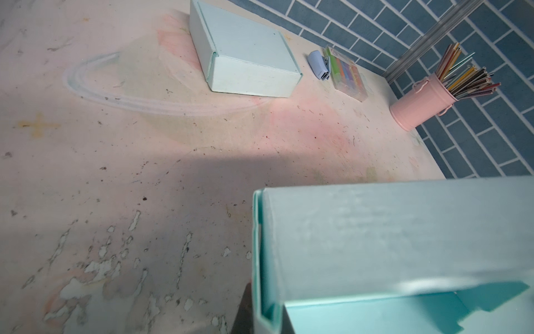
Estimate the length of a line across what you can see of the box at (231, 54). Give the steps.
Real size ≈ 17.1 cm
Edges: (192, 40), (299, 80)
Size in pixels = √((299 - 192)² + (80 - 40)²) = 114 px
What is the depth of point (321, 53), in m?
0.503
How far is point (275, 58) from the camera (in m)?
0.291
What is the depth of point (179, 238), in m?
0.168
